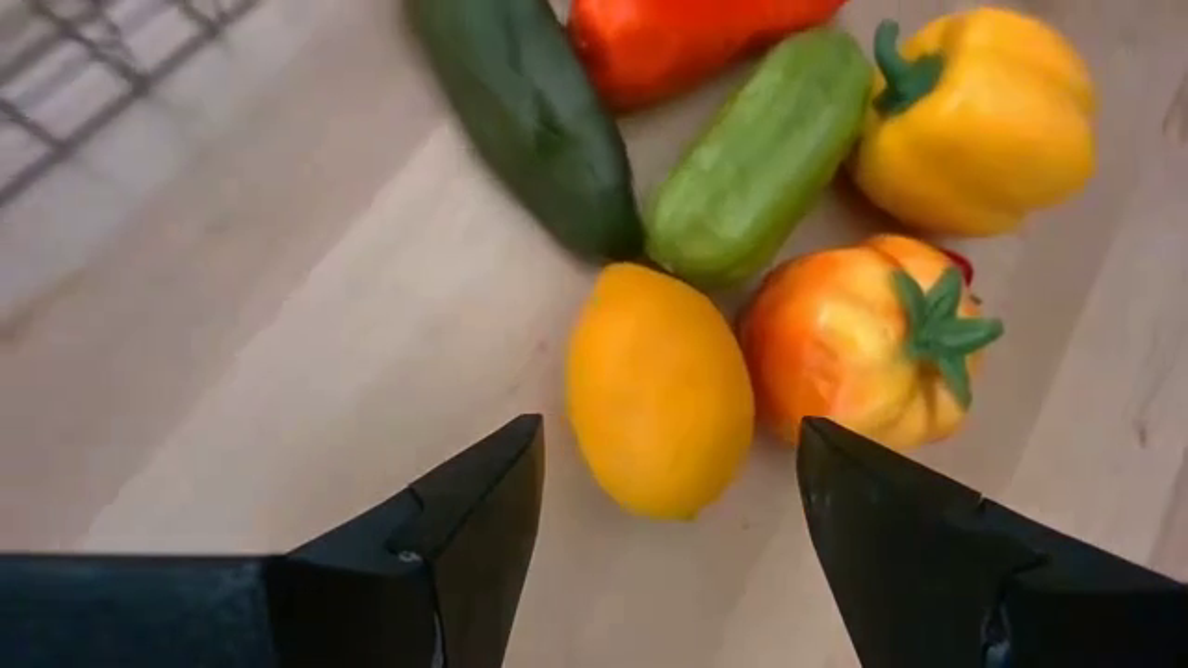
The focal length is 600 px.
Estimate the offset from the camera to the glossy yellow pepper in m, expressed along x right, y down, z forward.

0.136, -0.081, 0.214

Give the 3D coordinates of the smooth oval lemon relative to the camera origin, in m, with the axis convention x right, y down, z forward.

0.018, 0.015, 0.178

